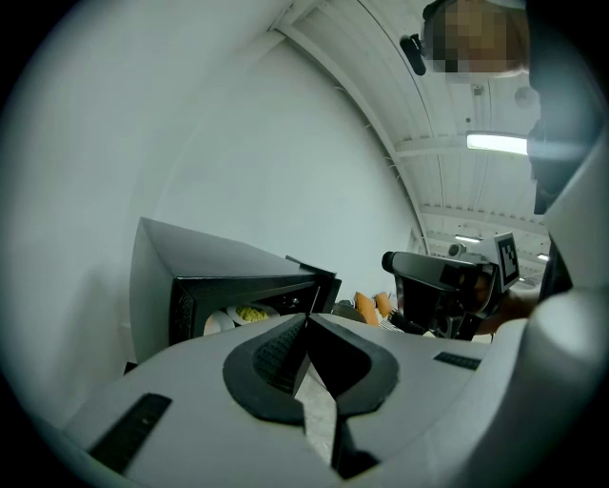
(1) At what distance from the camera does point <388, 339> appear? A rough figure will do. Answer in a sentence.
Solution: Looking through the camera, point <388, 339> is about 64 mm away.
(2) Which is the more distant of point <233, 236> and point <326, 198>? Answer in a sentence.
Solution: Depth comparison of point <233, 236> and point <326, 198>: the farther is point <326, 198>.
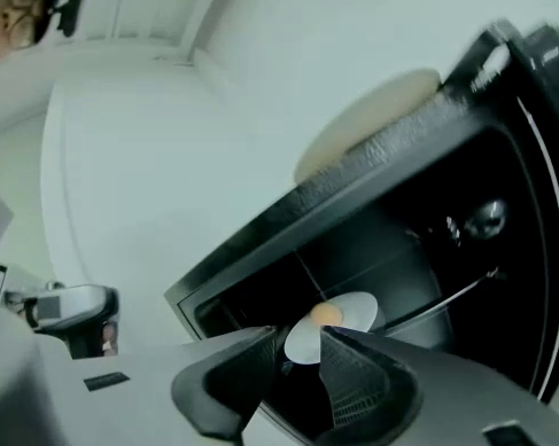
(3) At what distance from the camera does point <192, 208> appear? A rough figure will do. Answer in a sentence.
Solution: Looking through the camera, point <192, 208> is about 673 mm away.
(4) Which is the more distant of point <308, 112> and point <356, 175>? Answer in a sentence.
Solution: Depth comparison of point <308, 112> and point <356, 175>: the farther is point <308, 112>.
